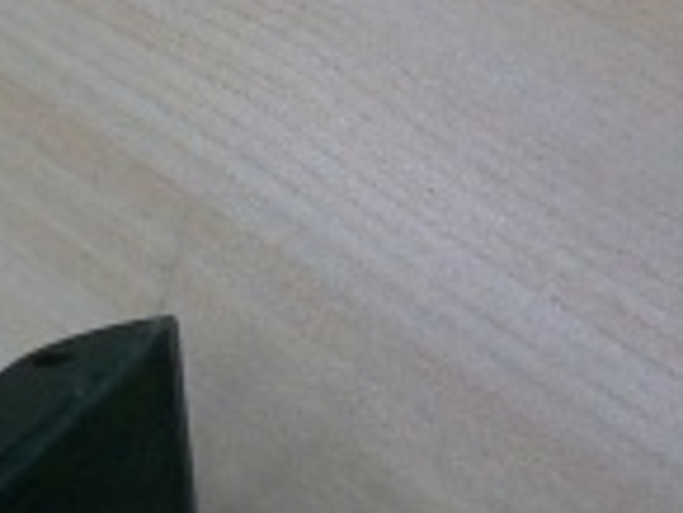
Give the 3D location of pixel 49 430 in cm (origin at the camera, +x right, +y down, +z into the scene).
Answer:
(-1.7, 1.1, 7.0)

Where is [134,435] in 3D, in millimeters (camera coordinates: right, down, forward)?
(-14, 13, 79)

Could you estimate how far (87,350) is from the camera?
0.080m

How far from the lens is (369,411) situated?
105 millimetres

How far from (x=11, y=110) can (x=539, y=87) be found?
6.2 centimetres

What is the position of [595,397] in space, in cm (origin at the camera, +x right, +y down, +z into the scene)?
(2.6, 1.4, 10.0)

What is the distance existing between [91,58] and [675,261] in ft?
0.246

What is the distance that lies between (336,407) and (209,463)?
0.013 metres

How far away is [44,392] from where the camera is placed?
2.89 inches

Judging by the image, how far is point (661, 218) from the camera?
0.108 meters

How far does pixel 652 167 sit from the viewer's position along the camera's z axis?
11.1 centimetres

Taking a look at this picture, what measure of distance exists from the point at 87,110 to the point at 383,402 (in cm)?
5.3

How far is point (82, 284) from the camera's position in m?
0.119

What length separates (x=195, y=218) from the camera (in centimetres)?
12.0

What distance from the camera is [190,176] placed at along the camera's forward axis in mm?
123

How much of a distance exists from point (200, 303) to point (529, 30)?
1.97 inches

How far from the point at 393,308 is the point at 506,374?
0.56 inches

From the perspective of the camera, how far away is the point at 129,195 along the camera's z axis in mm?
124
